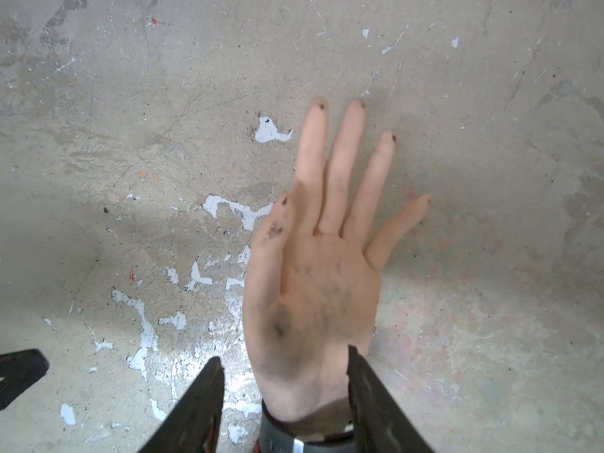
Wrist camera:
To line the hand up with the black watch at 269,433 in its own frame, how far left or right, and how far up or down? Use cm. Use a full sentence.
In the end effector's frame, pointing the fingers straight at the black watch at 269,433 calls for a shift of 0.8 centimeters left and 6.5 centimeters down.
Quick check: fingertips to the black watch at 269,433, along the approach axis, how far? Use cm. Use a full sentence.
To be level with the black watch at 269,433, the gripper must still advance 1.3 centimeters.
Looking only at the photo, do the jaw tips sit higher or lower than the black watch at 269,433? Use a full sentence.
In the photo, the jaw tips appear higher than the black watch at 269,433.
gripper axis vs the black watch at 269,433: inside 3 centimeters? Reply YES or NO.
NO
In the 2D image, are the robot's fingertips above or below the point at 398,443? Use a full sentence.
In the 2D image, the robot's fingertips are above the point at 398,443.
